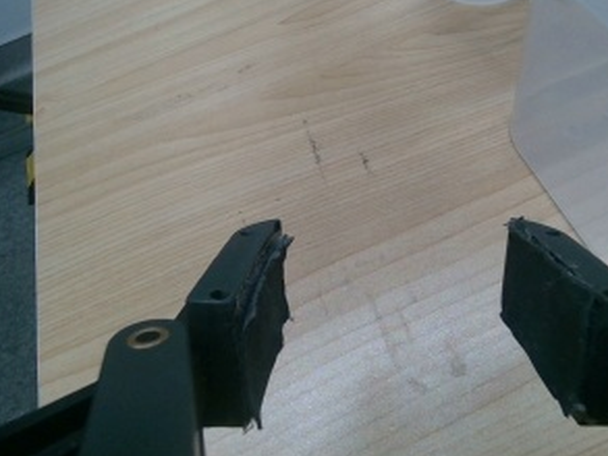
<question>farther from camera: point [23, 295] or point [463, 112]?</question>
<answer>Point [23, 295].</answer>
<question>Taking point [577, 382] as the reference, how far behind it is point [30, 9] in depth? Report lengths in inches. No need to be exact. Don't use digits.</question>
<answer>Forty-six inches.</answer>
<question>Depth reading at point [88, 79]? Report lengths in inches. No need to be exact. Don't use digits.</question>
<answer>Eleven inches.</answer>
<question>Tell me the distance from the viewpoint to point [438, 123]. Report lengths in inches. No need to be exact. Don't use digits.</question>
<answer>Eight inches.</answer>
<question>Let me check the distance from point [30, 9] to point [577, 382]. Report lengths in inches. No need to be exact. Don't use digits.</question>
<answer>Sixty inches.</answer>
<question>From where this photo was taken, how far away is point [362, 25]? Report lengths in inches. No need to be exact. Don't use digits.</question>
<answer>Ten inches.</answer>
